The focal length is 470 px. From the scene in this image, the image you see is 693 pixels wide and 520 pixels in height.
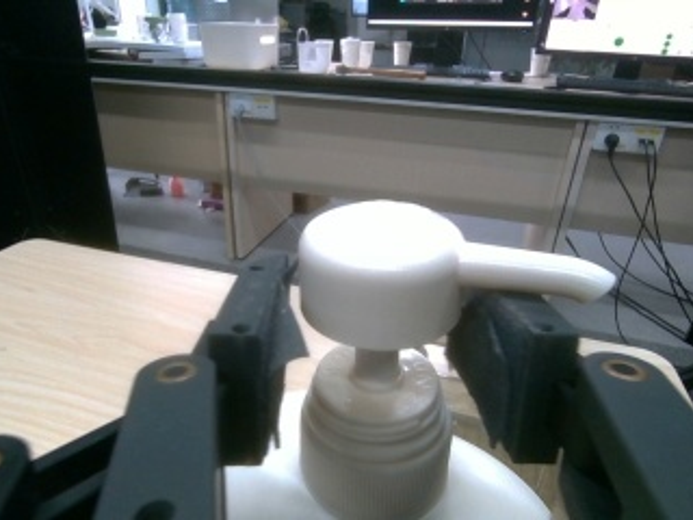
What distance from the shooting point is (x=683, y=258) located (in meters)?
1.462

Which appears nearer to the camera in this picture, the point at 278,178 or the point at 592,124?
the point at 592,124

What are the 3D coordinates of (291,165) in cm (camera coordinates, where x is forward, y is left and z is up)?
(167.1, 19.8, 33.6)

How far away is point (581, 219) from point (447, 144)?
47.9cm

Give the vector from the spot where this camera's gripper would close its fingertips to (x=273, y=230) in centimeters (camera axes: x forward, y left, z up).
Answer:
(200.8, 33.4, 14.1)

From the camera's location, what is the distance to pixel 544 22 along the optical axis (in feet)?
5.141

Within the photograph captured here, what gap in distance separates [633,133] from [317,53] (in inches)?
40.25

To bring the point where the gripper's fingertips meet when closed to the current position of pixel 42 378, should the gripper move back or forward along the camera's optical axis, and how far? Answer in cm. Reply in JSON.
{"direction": "forward", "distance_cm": 28.1}

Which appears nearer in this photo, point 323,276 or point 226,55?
point 323,276

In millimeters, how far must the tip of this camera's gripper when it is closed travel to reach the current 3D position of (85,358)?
397

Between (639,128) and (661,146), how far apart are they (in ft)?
0.257

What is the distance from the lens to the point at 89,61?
1.281 m

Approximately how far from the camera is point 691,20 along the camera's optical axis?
144.1 centimetres

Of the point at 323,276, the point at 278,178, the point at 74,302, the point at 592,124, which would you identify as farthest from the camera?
the point at 278,178

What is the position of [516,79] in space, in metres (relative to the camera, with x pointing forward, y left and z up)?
(1.562, -0.558, 0.595)

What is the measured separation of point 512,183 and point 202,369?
60.37 inches

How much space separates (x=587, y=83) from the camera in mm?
1487

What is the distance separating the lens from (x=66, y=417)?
357 mm

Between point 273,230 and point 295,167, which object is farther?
point 273,230

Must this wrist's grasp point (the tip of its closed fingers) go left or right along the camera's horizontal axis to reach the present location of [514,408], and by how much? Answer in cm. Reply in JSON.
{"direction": "right", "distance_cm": 2.2}

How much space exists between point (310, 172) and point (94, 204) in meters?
0.708

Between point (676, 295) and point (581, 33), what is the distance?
892mm

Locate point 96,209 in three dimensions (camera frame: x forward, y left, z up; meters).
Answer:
(1.422, 0.774, 0.157)

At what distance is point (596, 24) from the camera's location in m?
1.520

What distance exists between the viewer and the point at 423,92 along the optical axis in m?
1.170

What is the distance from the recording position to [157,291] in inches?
20.44

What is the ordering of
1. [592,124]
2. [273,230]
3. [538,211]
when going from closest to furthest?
[592,124]
[538,211]
[273,230]
